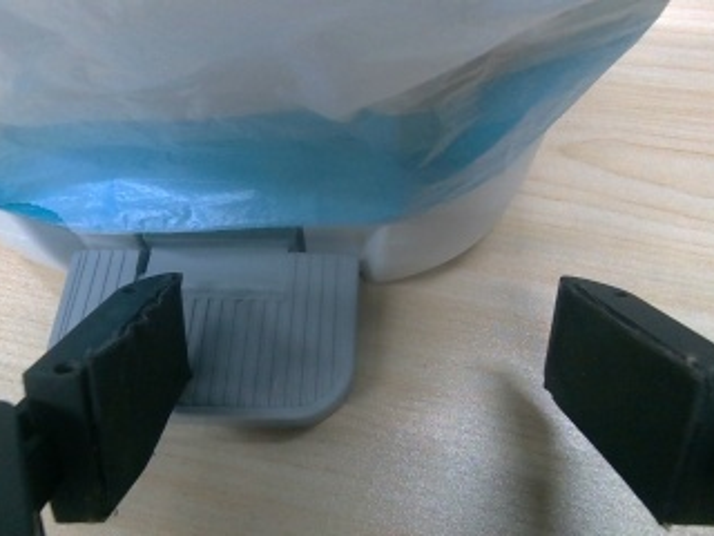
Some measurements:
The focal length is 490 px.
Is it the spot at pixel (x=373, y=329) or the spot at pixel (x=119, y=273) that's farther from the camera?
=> spot at pixel (x=373, y=329)
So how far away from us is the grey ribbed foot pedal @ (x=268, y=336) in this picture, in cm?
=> 9.3
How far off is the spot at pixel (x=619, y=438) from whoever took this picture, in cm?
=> 7.6
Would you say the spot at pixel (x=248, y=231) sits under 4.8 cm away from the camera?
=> No.
